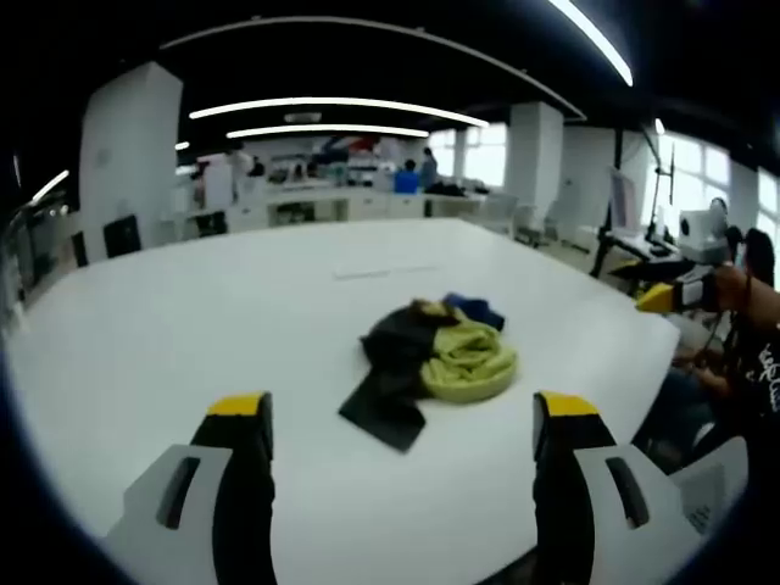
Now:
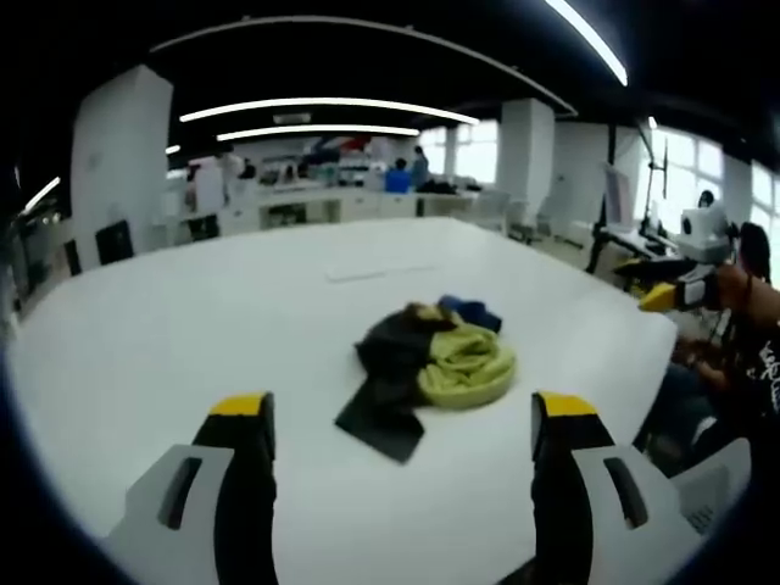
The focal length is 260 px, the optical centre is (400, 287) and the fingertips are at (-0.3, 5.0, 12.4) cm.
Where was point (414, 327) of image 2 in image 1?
[419, 321]
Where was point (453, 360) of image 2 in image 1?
[456, 354]
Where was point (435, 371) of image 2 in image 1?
[438, 365]
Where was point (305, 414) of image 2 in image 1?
[309, 404]
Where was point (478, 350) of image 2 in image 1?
[480, 346]
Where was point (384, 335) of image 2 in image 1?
[390, 329]
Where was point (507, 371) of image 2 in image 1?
[508, 367]
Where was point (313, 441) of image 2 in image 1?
[316, 431]
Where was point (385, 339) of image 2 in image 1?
[391, 332]
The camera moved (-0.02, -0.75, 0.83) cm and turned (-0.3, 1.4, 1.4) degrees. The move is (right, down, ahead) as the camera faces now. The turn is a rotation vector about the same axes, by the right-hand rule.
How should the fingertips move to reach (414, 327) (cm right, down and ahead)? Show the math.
Same point in image 1: (419, 321)
Lens distortion: small
With the camera's turn undone = (419, 321) rotated by (0.3, -1.4, -1.4) degrees = (413, 319)
Disparity in y = 319 − 327 = -8 px, too small to triangulate
Depth ≈ 32.8 cm
Right of the camera = (x − centre x) × depth ÷ focal length = (414 − 400) × 32.8 ÷ 260 = 1.8 cm
Down from the camera = (y − centre y) × depth ÷ focal length = (327 − 287) × 32.8 ÷ 260 = 5.0 cm
From the fingertips = (right, down, depth) − fingertips = (1.8, 5.0, 32.8) − (-0.3, 5.0, 12.4) = (2.1, 0.0, 20.4) cm
Would the fingertips close on that exact spot? no
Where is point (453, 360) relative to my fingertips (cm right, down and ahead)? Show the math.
Same point in image 1: (456, 354)
Lens distortion: small
With the camera's turn undone = (456, 354) rotated by (0.3, -1.4, -1.4) degrees = (451, 351)
Disparity in y = 351 − 360 = -9 px, too small to triangulate
Depth ≈ 30.0 cm
Right of the camera ≈ 6.5 cm
Down from the camera ≈ 8.8 cm
From the fingertips = (right, down, depth) − fingertips = (6.5, 8.8, 30.0) − (-0.3, 5.0, 12.4) = (6.8, 3.8, 17.6) cm
Would the fingertips close on that exact spot? no
